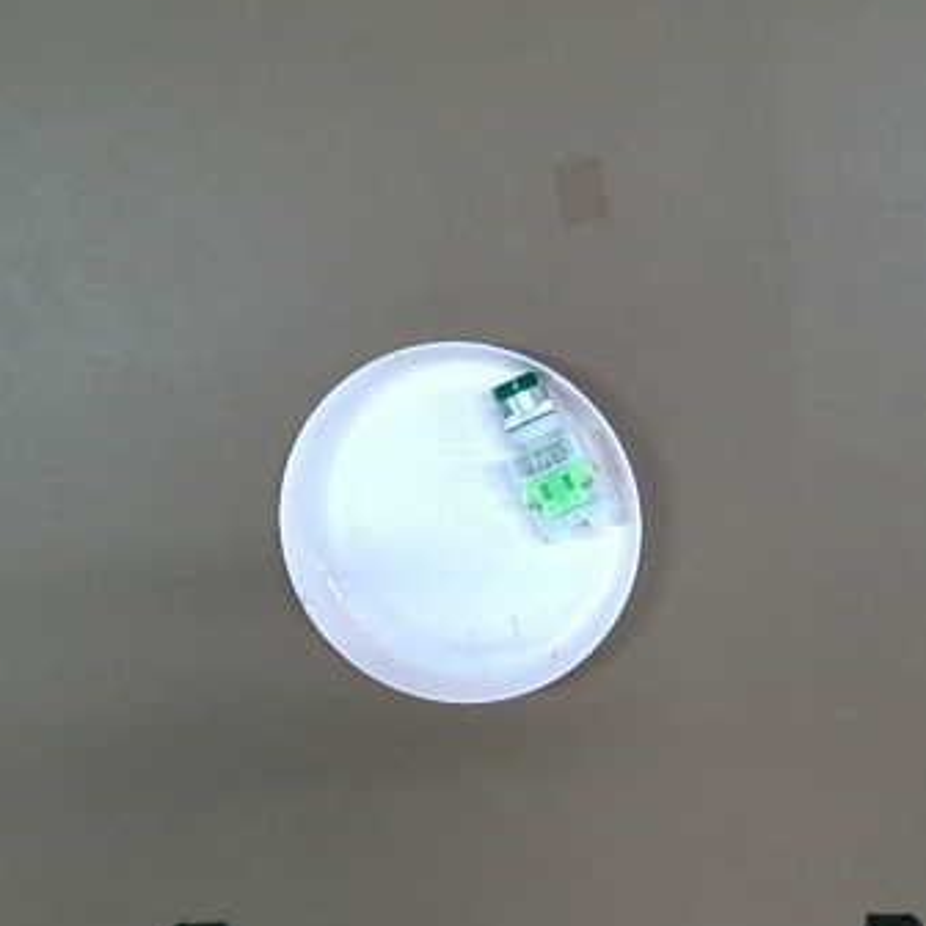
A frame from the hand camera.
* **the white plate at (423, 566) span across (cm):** 18.6
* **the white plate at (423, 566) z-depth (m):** 0.561
